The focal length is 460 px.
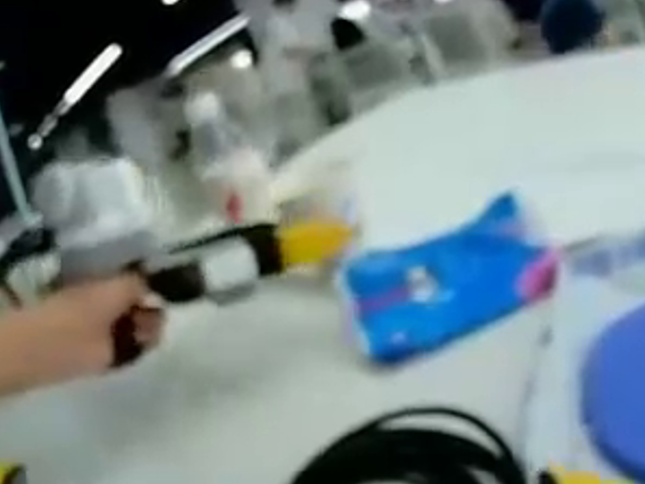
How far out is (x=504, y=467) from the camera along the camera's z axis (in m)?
0.156

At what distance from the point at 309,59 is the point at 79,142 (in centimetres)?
283.9

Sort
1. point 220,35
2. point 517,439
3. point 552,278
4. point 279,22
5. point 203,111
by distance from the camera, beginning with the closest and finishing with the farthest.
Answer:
point 517,439 < point 552,278 < point 203,111 < point 279,22 < point 220,35

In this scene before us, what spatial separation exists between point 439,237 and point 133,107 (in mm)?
4961

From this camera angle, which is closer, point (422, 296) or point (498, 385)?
point (498, 385)

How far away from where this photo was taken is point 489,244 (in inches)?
11.10

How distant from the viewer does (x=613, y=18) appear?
7.109 ft

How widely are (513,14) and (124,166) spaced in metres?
2.642

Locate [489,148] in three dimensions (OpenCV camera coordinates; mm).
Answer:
(196, -110, 509)

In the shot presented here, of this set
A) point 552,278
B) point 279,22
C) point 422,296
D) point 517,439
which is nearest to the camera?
point 517,439

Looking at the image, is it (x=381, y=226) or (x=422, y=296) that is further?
(x=381, y=226)

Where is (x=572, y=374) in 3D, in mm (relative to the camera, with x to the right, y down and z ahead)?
(115, 58, 183)

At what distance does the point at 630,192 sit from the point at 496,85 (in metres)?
0.571

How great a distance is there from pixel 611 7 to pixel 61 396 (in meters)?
3.133

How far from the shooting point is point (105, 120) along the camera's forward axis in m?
4.512

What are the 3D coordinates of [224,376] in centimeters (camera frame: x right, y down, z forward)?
(-6.7, 9.4, 30.9)

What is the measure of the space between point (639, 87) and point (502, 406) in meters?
0.553

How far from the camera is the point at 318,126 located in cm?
339.3

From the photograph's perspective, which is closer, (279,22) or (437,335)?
(437,335)

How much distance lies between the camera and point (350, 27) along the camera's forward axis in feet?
8.818

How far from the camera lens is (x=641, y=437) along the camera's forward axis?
0.131 meters

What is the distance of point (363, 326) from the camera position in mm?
268

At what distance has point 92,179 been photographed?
0.255m
